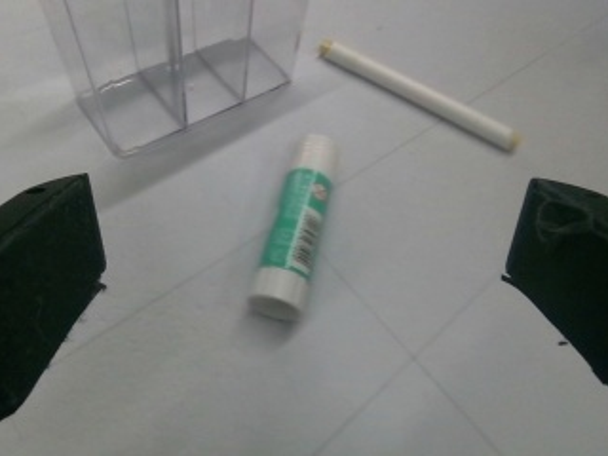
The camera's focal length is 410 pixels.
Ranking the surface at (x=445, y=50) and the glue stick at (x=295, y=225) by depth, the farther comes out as the surface at (x=445, y=50).
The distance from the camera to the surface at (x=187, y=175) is 0.22 m.
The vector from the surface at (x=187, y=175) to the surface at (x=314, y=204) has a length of 0.07 m.
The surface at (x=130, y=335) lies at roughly 0.17 m from the camera.
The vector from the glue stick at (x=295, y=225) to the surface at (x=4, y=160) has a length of 0.16 m.
